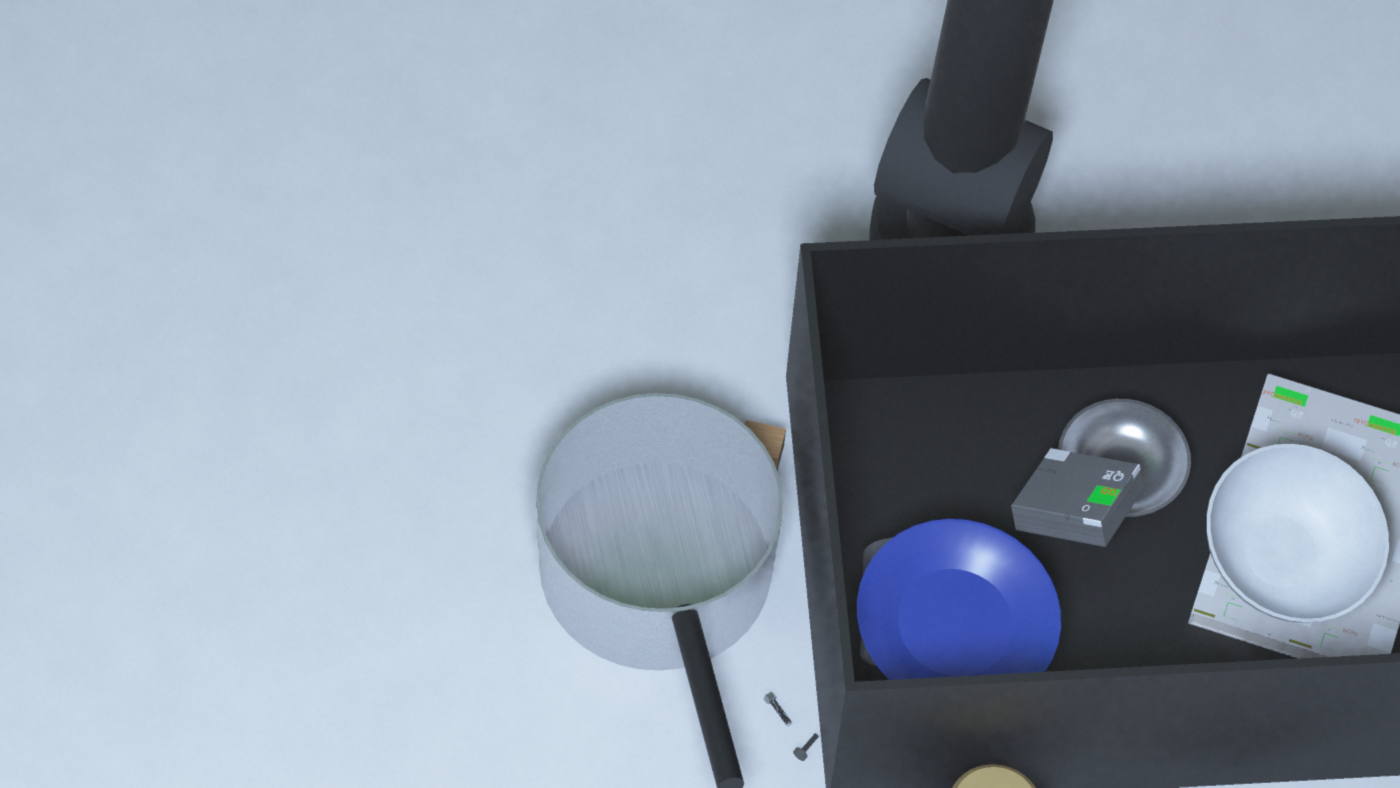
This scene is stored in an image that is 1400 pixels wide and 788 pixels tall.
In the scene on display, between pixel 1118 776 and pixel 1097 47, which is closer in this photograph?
pixel 1118 776

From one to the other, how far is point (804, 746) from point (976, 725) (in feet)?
0.625

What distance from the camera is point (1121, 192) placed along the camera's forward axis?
377.9 centimetres

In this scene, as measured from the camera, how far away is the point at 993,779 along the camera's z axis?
3.380 metres

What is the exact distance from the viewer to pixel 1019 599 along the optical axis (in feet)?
11.459

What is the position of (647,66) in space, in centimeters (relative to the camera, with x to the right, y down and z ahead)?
(-4.7, -29.1, 382.4)

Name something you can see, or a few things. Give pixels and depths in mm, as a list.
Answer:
- box (1077,497): 3535 mm
- bowl (1297,533): 3583 mm

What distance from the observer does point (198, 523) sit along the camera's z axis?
358.7 centimetres

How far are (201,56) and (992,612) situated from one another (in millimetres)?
889

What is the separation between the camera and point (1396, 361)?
370.2cm

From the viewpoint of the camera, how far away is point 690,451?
3600 mm

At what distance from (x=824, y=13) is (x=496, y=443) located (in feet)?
1.728

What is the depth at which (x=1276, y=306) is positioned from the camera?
11.872 feet

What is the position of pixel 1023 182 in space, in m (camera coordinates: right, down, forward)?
(0.270, -0.176, 3.591)

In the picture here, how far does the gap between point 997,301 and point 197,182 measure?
28.12 inches

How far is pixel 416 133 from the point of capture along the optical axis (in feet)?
12.406

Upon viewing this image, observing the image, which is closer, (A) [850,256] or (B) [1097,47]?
(A) [850,256]

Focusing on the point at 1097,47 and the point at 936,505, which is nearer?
the point at 936,505
